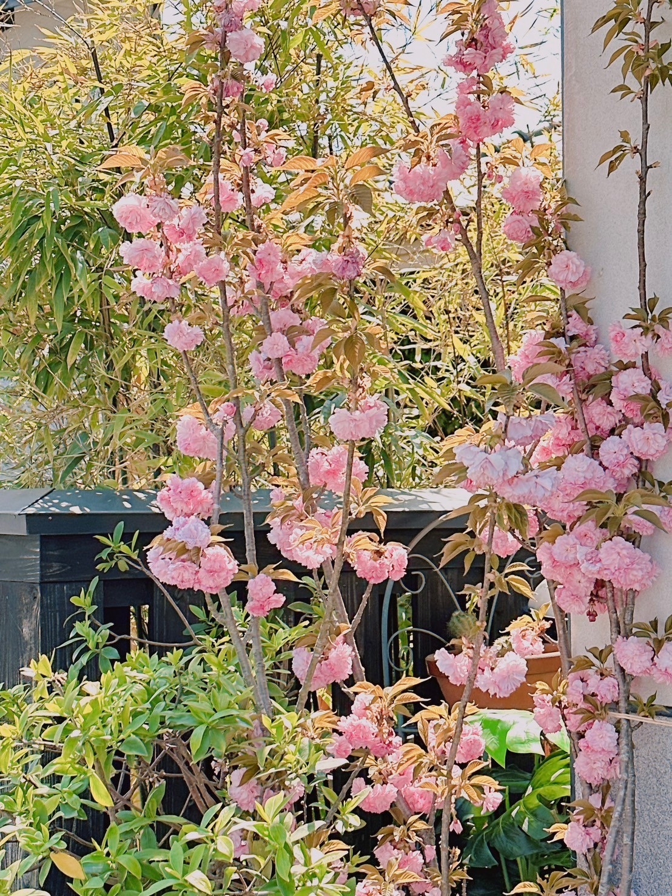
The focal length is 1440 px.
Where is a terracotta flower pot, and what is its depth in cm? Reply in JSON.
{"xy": [510, 702], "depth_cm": 365.1}
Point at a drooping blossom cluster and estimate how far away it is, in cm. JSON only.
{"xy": [495, 659], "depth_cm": 268.0}
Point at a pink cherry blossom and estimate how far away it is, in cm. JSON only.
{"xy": [429, 176], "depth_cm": 255.1}
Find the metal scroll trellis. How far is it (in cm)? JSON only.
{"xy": [436, 597], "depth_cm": 341.2}
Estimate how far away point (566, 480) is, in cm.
258.2
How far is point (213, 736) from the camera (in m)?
2.462
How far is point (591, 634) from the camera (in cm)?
281.3
